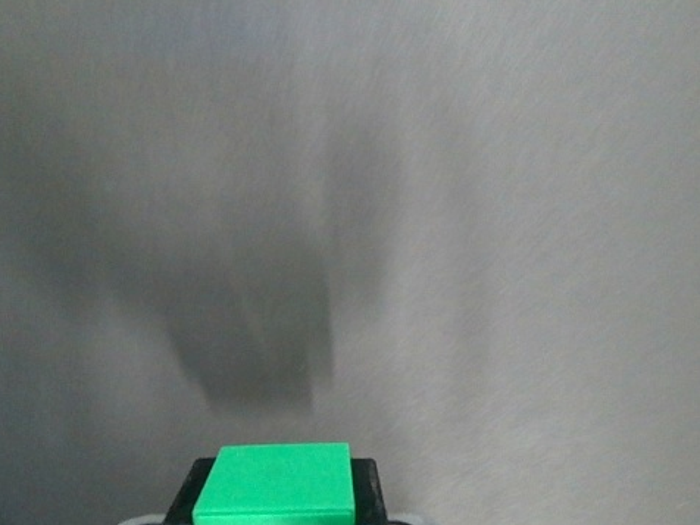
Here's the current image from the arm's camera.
Q1. Based on this photo, what's the distance between the surface at x=355, y=28 and the surface at x=508, y=387?
A1. 12.4 centimeters

Q2. distance from camera to the surface at x=528, y=246?
A2. 18.4 centimeters

Q3. Checking: how far is the surface at x=458, y=440 from my camera right now?
A3. 19.8 centimeters

Q4. The surface at x=508, y=387 — depth?
A4. 19.4 centimeters

